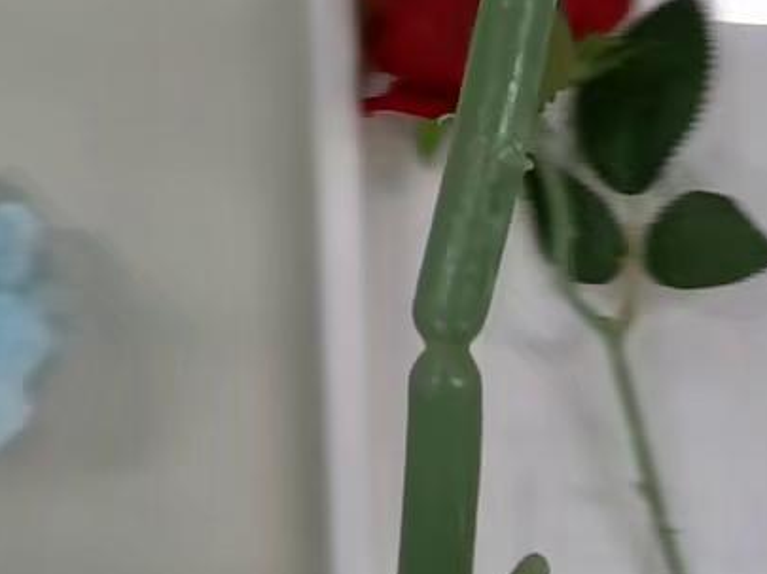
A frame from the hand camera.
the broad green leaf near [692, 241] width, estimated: 3 cm.
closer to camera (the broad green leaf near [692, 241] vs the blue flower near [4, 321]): The broad green leaf.
